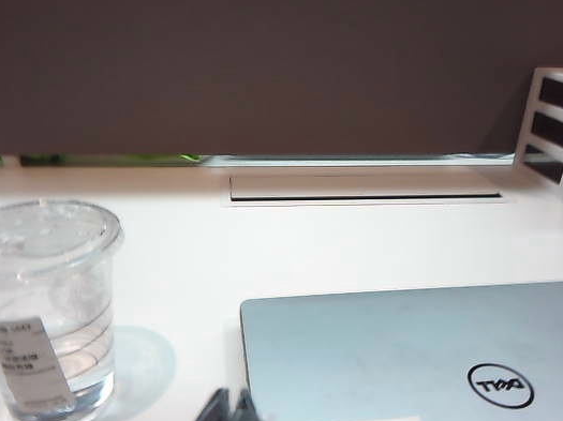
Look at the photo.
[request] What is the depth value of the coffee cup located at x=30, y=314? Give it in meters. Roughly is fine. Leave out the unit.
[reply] 0.25
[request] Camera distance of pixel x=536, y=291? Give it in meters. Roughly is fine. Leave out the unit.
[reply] 0.42
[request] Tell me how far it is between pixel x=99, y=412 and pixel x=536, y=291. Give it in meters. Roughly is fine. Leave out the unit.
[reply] 0.35
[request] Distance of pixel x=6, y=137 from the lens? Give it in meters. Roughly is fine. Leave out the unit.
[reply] 0.69
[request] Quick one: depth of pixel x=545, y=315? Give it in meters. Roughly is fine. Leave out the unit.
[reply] 0.38
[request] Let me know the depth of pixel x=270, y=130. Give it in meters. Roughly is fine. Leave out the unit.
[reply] 0.72
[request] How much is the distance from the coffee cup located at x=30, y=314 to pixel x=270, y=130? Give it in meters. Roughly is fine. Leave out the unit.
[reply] 0.52
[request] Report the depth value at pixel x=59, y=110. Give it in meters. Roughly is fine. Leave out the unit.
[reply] 0.68
